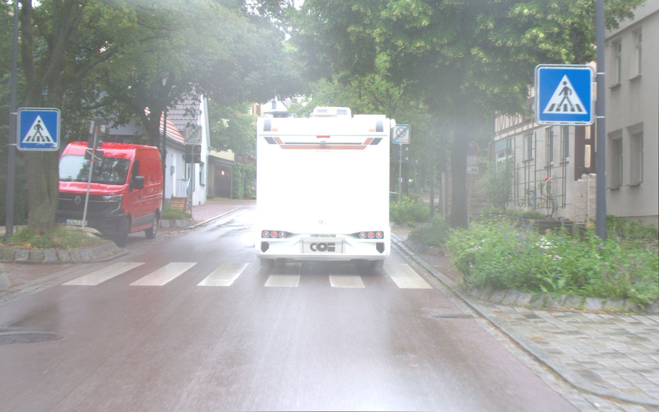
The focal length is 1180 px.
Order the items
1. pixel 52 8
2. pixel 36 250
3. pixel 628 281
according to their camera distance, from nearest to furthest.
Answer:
pixel 628 281 → pixel 36 250 → pixel 52 8

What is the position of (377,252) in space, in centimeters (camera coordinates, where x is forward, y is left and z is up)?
(1893, -81, -80)

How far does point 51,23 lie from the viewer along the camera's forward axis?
25.2 metres

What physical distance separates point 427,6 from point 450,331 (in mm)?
13304

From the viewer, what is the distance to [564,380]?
9.52 m

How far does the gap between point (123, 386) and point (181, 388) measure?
47 centimetres

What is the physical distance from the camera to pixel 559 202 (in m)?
36.1

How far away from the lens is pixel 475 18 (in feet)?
84.2

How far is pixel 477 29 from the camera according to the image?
25.3 m

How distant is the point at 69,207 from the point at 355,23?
8022mm

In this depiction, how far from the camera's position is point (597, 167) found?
34172 millimetres

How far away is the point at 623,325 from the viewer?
12.9 metres

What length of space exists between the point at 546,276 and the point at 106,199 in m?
14.5

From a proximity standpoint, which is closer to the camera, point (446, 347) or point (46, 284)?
point (446, 347)

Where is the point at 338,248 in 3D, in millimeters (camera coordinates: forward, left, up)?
(18900, -178, -737)

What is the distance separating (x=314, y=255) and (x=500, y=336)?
690 centimetres

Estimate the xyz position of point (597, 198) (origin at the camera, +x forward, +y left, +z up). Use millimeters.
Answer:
(34191, -7838, 104)

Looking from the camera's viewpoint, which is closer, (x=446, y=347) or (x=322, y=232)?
(x=446, y=347)

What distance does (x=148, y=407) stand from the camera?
819 centimetres

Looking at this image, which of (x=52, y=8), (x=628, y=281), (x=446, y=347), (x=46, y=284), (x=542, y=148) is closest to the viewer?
(x=446, y=347)

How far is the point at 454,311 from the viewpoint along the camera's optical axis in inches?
580

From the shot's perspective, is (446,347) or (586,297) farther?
(586,297)

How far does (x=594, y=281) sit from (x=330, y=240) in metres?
5.27
